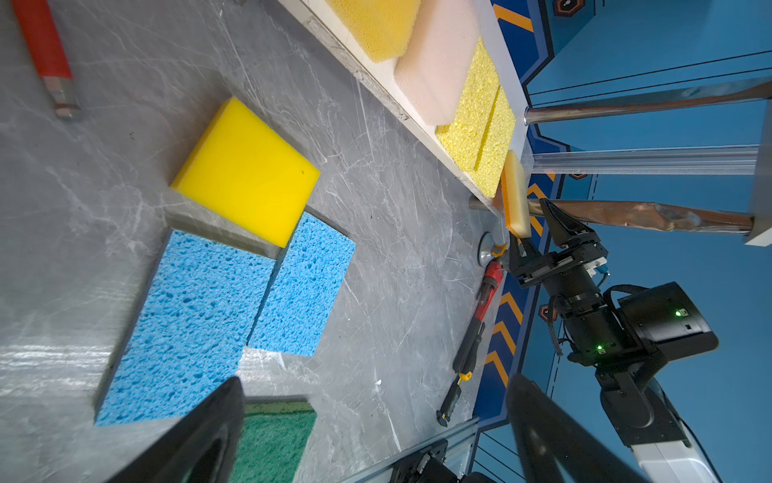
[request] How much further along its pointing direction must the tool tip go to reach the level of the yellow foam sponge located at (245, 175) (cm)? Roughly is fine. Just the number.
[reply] 13
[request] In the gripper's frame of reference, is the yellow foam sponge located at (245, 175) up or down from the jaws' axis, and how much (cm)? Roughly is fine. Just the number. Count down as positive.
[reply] -4
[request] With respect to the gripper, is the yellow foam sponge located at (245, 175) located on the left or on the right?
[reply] left
